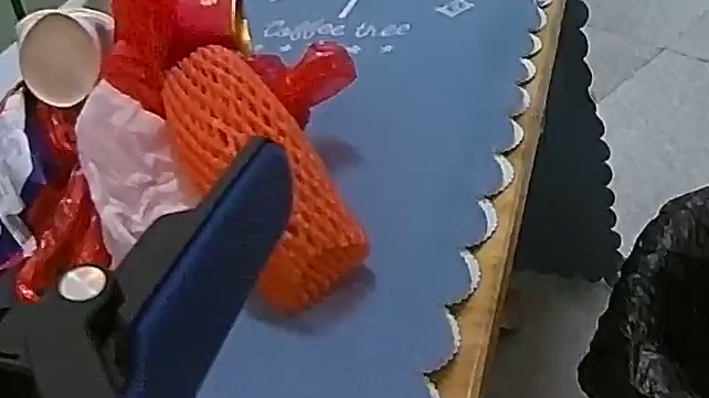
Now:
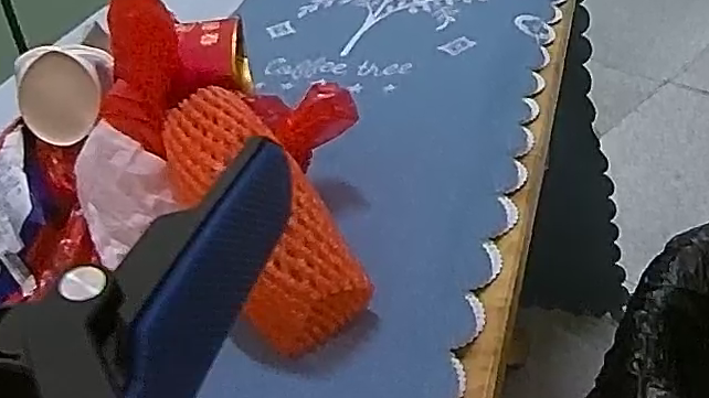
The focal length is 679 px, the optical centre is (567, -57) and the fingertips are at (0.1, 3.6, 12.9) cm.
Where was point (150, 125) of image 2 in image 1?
[149, 84]
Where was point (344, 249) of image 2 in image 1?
[340, 205]
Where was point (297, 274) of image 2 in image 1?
[294, 229]
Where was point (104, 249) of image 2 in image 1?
[103, 208]
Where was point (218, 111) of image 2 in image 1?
[217, 70]
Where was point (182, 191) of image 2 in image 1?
[180, 148]
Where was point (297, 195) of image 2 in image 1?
[295, 156]
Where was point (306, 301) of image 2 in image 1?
[302, 257]
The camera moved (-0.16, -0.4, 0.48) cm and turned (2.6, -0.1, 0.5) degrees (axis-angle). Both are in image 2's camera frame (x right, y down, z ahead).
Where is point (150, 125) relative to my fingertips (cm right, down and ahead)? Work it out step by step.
In image 1: (149, 84)
Lens distortion: too large to triangulate
Depth by eye ≈ 28.7 cm
Right of the camera ≈ -21.1 cm
Down from the camera ≈ 9.2 cm
From the fingertips = (right, down, depth) - fingertips = (-21.1, 9.2, 28.7) - (0.1, 3.6, 12.9) = (-21.2, 5.6, 15.8) cm
Between the fingers? no
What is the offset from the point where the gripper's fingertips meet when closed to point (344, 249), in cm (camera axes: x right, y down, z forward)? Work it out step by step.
In image 1: (340, 205)
Lens distortion: too large to triangulate
Depth by eye ≈ 25.9 cm
Right of the camera ≈ -9.6 cm
Down from the camera ≈ 13.2 cm
From the fingertips = (right, down, depth) - fingertips = (-9.6, 13.2, 25.9) - (0.1, 3.6, 12.9) = (-9.7, 9.6, 13.0) cm
Between the fingers? no
